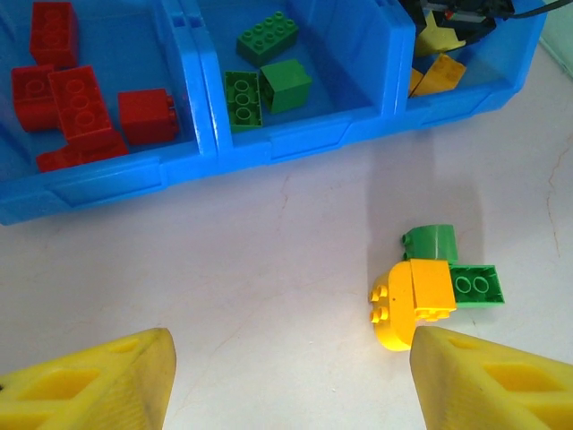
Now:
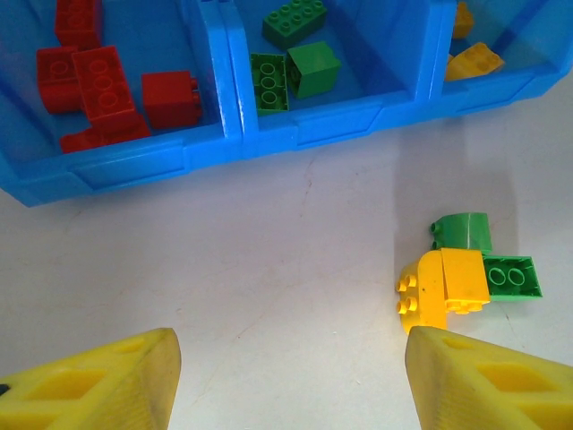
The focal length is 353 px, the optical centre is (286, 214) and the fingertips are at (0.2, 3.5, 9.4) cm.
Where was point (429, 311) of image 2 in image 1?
[399, 319]
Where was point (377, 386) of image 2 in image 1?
[352, 393]
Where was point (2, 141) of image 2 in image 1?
out of view
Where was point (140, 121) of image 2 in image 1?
[117, 139]
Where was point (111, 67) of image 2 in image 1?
[87, 86]
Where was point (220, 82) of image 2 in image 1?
[194, 102]
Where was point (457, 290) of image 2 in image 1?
[425, 299]
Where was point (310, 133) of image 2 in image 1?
[283, 147]
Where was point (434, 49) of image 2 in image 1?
[397, 68]
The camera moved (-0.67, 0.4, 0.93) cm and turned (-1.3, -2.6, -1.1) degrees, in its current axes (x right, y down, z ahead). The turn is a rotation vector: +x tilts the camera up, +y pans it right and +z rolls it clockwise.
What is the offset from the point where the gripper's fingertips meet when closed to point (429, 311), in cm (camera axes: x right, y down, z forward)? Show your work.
Same point in image 1: (399, 319)
Lens distortion: small
Corrected for the turn = (399, 319) rotated by (1.3, 2.6, 1.1) degrees = (414, 314)
Disparity in x = 414 − 429 = -15 px
Pixels from centre = 414 − 286 = 128 px
Depth = (focal length × move right − pixels from centre × move ahead) / disparity = (353 × (-0.67) − 128 × 0.93) / (-15) = (-236.51 − 119.04) / (-15) = -355.55 / (-15) = 23.7 cm
Right of the camera = (x − centre x) × depth / focal length = (429 − 286) × 23.7 / 353 = 9.6 cm
Down from the camera = (y − centre y) × depth / focal length = (311 − 214) × 23.7 / 353 = 6.5 cm
Offset = (right, down, depth) − fingertips = (9.6, 6.5, 23.7) − (0.2, 3.5, 9.4) = (9.4, 3.0, 14.3) cm
Between the fingers? no
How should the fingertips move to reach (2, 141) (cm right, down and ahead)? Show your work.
Same point in image 1: out of view, so can't triangulate
Depth by eye ≈ 20.2 cm
Right of the camera ≈ -16.5 cm
Down from the camera ≈ -4.2 cm
Offset = (right, down, depth) − fingertips = (-16.5, -4.2, 20.2) − (0.2, 3.5, 9.4) = (-16.7, -7.7, 10.8) cm
Between the fingers? no
